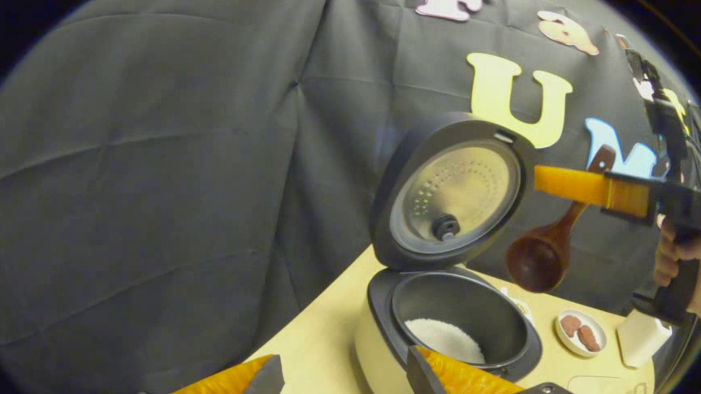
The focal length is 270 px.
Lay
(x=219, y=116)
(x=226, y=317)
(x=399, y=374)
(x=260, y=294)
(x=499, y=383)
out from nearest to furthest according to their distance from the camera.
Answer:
1. (x=499, y=383)
2. (x=399, y=374)
3. (x=219, y=116)
4. (x=226, y=317)
5. (x=260, y=294)

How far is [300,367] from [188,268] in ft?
1.54

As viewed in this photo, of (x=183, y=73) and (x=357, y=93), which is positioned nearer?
(x=183, y=73)

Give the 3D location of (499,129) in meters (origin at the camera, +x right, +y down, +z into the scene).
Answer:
(0.174, -0.097, 0.263)

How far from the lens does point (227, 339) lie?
0.71 m

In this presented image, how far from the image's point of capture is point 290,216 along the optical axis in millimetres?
953

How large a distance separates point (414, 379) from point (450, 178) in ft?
0.90

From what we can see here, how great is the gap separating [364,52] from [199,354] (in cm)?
127.1

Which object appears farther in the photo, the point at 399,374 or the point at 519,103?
the point at 519,103

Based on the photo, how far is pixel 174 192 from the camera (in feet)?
1.75

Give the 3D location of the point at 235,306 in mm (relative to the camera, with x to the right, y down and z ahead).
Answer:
(-391, 409, 742)

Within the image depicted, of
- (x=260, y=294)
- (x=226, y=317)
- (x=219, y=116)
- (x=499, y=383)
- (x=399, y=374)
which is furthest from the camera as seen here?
(x=260, y=294)

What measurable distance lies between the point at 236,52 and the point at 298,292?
41.33 inches

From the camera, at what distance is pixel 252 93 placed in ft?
2.15

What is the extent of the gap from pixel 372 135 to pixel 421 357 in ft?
2.51

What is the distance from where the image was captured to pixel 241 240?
0.74m

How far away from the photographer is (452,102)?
70.9 centimetres

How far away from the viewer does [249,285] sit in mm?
790

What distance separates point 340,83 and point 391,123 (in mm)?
228

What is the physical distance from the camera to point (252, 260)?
0.79m

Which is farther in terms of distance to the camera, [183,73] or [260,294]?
[260,294]

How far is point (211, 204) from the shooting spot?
63.2cm

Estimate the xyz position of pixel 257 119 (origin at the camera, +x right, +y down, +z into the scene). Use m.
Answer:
(-0.265, -0.267, 0.698)
